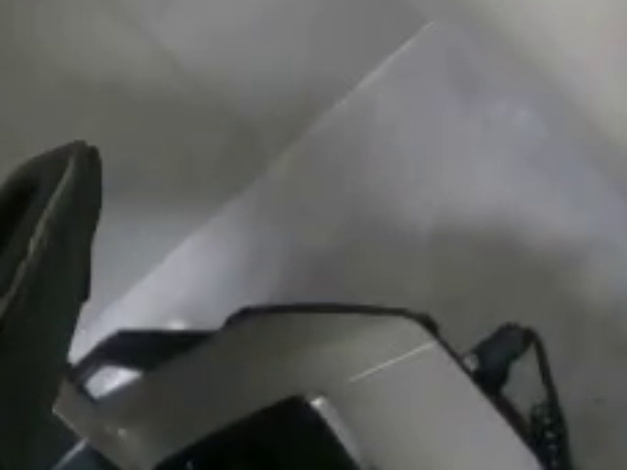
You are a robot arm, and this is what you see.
sensor-to-point (479, 138) distance:
91.3 cm
distance between point (193, 105) and point (609, 317):
43.2 cm
real distance point (479, 138) to point (202, 26):
30.4 cm
3D distance between point (136, 94) and point (116, 317):
30.9 cm
farther target (point (171, 53), point (116, 317)):
point (116, 317)
measured depth of point (609, 317):
80.0 cm
